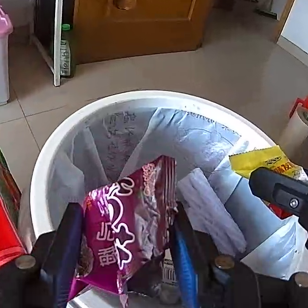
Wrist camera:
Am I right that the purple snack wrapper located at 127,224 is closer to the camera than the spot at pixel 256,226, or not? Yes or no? Yes
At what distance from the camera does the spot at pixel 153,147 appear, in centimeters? 31.5
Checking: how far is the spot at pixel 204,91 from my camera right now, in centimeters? 127.7
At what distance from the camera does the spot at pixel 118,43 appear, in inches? 47.4
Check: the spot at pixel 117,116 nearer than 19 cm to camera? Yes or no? No
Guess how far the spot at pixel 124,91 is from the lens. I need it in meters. 1.122
